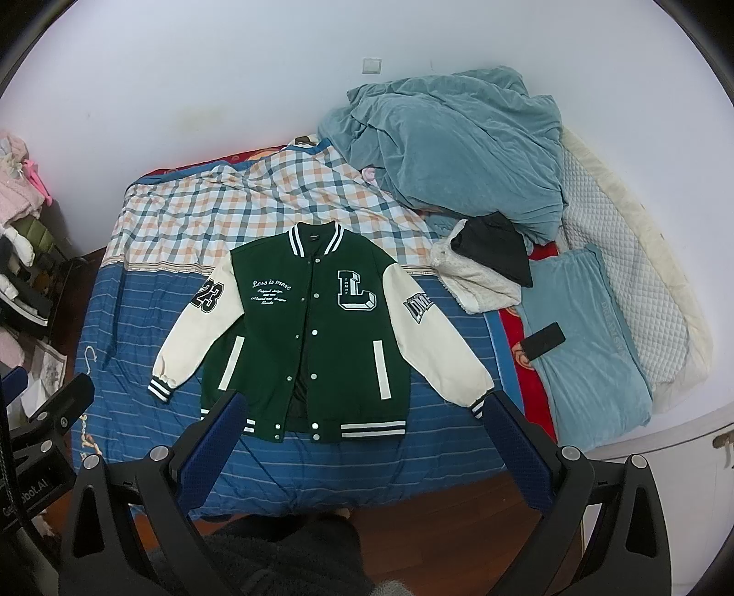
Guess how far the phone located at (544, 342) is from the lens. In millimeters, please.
789 millimeters
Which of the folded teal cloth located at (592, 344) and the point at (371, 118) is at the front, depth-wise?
the folded teal cloth located at (592, 344)
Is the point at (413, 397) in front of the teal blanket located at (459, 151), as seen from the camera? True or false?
true
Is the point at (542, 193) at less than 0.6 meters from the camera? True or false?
false
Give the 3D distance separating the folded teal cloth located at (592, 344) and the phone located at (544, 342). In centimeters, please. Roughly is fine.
19 centimeters
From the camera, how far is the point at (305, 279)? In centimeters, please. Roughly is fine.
84 centimeters
